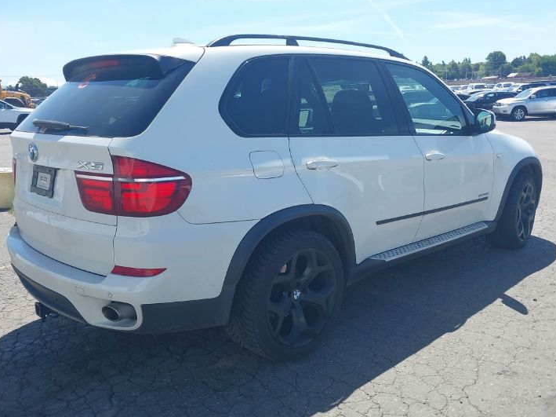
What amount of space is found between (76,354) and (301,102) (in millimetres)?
2213

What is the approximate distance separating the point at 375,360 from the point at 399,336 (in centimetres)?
40

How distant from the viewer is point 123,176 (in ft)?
8.83

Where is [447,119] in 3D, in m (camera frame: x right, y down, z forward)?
(1.47, -0.77, 4.61)

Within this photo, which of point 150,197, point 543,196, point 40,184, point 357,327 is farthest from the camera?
point 543,196

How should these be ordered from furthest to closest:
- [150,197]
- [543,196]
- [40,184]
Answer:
[543,196]
[40,184]
[150,197]

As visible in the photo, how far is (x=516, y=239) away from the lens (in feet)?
17.6

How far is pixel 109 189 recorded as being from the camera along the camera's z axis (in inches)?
108

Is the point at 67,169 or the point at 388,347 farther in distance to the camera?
the point at 388,347

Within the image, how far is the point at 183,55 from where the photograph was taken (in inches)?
122

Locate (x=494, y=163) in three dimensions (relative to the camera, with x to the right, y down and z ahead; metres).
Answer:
(2.02, -0.42, 4.94)

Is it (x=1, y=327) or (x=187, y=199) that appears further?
(x=1, y=327)

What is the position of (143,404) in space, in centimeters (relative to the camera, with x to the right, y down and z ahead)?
(-74, 109, 296)

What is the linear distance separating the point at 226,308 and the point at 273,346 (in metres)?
0.43

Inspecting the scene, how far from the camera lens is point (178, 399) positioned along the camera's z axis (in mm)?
3009

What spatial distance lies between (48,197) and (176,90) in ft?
3.22

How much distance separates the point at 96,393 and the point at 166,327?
2.12 ft

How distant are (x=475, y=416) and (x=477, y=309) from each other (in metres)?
1.43

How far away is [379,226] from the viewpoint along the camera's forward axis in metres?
3.82

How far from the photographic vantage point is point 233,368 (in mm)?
3332

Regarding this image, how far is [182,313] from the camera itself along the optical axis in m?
2.88

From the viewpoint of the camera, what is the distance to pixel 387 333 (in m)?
3.76

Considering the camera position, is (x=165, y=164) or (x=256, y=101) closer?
(x=165, y=164)
